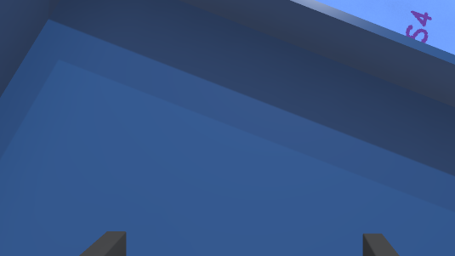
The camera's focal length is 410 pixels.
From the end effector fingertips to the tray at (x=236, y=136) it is six centimetres.
